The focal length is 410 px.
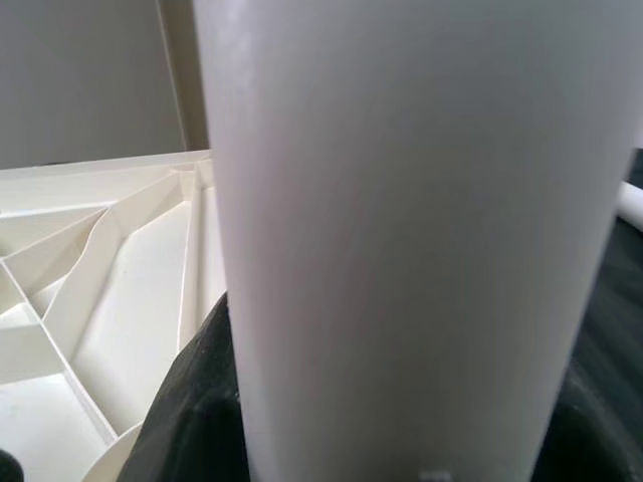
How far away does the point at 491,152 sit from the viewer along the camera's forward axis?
44 millimetres

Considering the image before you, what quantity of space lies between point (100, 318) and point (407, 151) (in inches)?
10.52

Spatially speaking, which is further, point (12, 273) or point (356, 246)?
point (12, 273)

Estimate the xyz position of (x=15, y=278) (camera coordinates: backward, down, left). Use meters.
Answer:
(-0.300, 0.031, 0.228)

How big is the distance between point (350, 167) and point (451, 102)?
1.2cm

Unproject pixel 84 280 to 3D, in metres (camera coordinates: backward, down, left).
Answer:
(-0.291, 0.032, 0.171)

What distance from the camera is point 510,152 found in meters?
0.044

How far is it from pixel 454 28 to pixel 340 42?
0.011 metres

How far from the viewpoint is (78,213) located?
15.18 inches

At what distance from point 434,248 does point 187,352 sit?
4.6cm

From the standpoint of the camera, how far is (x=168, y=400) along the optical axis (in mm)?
61

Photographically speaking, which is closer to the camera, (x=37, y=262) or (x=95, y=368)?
(x=95, y=368)

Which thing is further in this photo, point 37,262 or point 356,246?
point 37,262

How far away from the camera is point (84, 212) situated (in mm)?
388

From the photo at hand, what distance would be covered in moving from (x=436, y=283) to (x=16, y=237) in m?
0.425

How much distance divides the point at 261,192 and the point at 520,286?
34mm

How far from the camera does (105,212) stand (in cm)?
38.3

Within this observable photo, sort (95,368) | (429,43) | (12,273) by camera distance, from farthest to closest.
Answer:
(12,273), (95,368), (429,43)

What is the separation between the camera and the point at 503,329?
0.052 meters

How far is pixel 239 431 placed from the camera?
6.2 centimetres

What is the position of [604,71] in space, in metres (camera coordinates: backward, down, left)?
(-0.043, -0.018, -0.030)

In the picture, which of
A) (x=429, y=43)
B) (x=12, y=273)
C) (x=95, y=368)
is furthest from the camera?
(x=12, y=273)

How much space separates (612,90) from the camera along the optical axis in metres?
0.045
